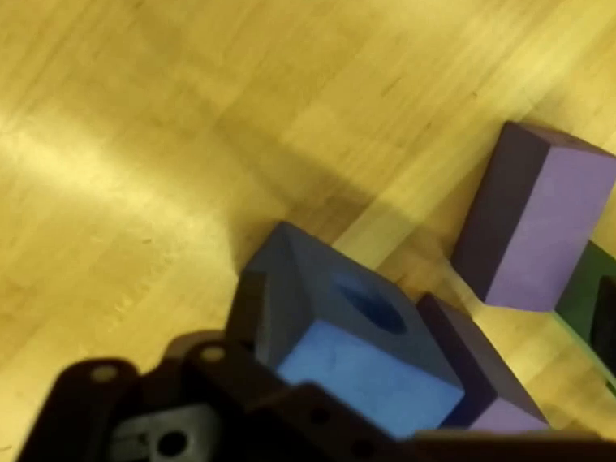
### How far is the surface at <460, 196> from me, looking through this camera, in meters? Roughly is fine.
0.28

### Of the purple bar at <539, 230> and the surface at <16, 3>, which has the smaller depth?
surface at <16, 3>

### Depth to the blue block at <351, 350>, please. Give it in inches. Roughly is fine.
8

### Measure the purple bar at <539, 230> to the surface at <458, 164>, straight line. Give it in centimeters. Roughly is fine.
5

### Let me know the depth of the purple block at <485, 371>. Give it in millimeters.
252

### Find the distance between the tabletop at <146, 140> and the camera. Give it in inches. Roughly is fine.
9

